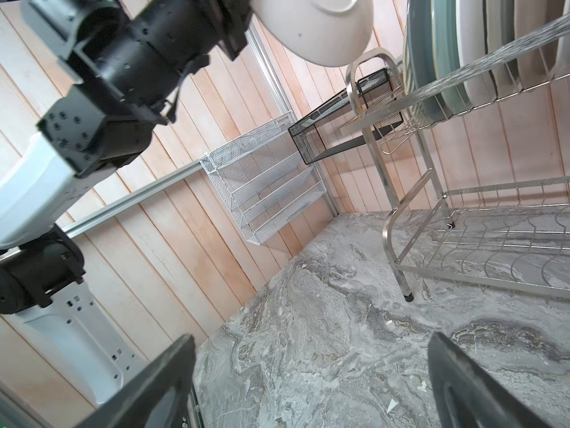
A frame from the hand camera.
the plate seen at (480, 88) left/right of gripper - Right
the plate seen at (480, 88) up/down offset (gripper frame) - 83 mm up
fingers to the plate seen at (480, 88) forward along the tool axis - 232 mm
